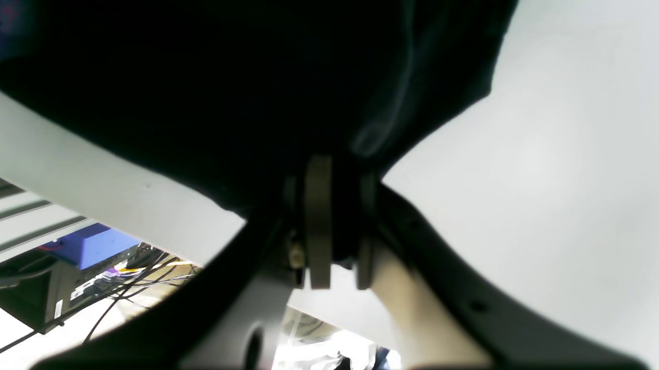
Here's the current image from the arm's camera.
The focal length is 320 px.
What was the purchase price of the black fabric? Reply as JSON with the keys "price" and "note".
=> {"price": null, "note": "The price can't be told from the photo."}
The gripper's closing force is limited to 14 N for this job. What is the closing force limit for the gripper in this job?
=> The closing force limit is 14 N.
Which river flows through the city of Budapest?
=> The Danube flows through Budapest.
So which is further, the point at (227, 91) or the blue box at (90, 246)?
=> The blue box is farther.
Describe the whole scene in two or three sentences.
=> A dark gripper reaches in from the bottom of the view toward a large piece of black fabric lying on a white surface. Beyond the edge of the surface, at the lower left, there is a clutter of cables and other items, including something blue.
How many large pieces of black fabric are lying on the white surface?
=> There is one large piece of black fabric on the white surface.
